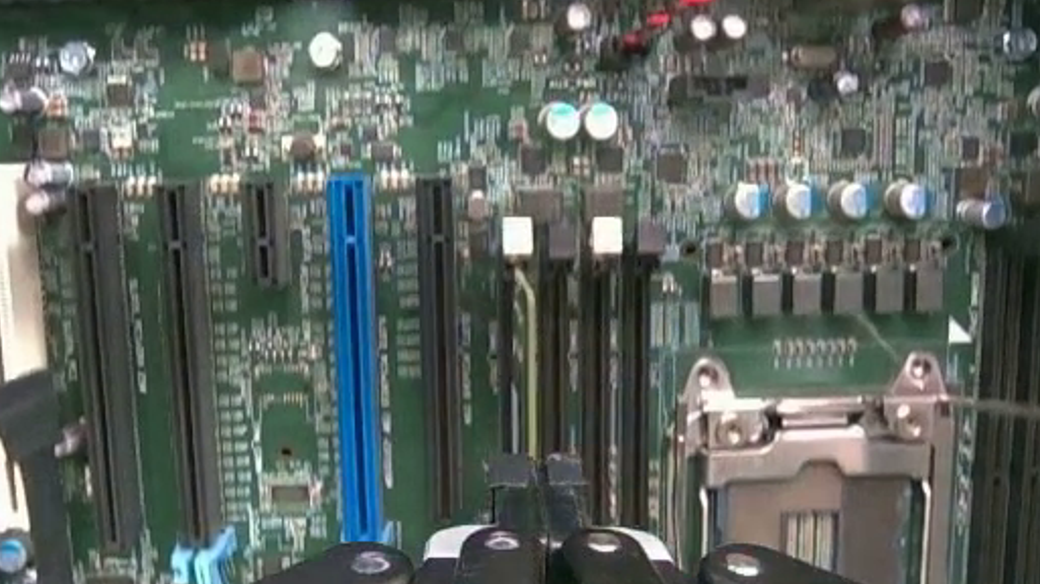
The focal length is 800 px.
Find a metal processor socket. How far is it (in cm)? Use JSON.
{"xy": [838, 481], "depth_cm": 20.5}
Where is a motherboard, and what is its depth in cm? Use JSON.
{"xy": [319, 252], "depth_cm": 19.6}
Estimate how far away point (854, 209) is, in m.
0.192
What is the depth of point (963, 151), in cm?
19.9
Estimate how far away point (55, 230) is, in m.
0.192
